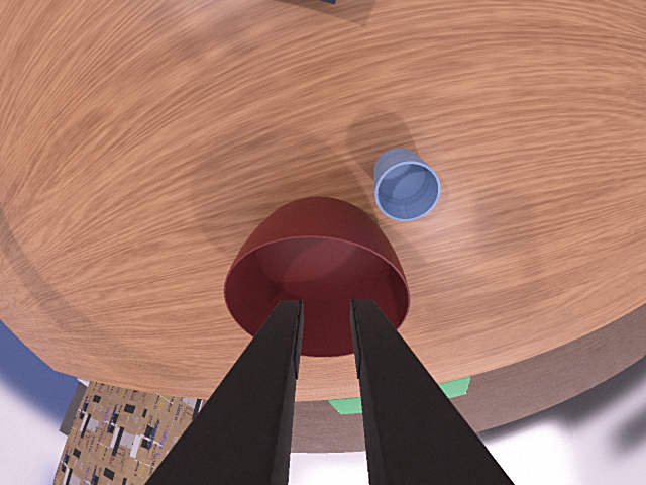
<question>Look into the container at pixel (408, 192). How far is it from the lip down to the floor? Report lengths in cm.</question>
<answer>approx. 2.3 cm</answer>
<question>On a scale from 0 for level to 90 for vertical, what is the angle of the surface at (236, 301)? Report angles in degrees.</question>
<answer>approx. 86°</answer>
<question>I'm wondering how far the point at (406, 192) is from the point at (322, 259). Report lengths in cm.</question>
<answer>approx. 8.2 cm</answer>
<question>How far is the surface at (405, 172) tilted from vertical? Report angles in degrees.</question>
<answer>approx. 90°</answer>
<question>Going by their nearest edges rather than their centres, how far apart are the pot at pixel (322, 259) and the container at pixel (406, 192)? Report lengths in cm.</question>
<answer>approx. 1.1 cm</answer>
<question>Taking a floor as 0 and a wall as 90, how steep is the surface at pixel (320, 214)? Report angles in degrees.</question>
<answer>approx. 82°</answer>
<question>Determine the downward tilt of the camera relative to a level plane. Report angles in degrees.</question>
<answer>approx. 52°</answer>
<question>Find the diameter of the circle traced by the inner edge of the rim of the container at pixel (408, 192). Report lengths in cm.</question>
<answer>approx. 3.6 cm</answer>
